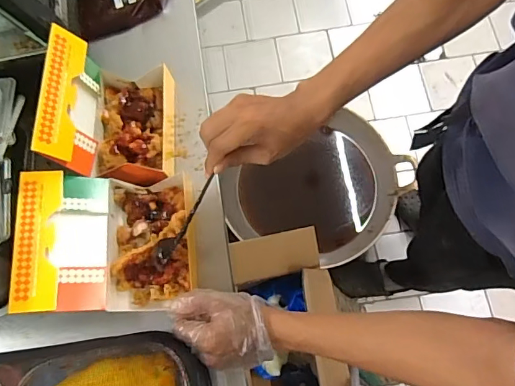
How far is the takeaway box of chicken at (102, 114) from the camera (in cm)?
63.2
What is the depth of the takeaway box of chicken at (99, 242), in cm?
59.4
